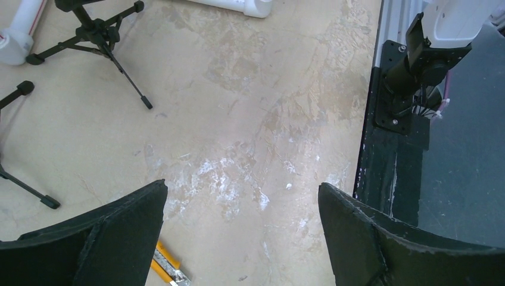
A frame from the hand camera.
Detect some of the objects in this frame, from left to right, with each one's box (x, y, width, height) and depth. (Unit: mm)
- black tripod: [0, 81, 60, 128], 368 mm
- black tripod: [26, 0, 126, 109], 356 mm
- orange utility knife: [151, 240, 40, 46], 333 mm

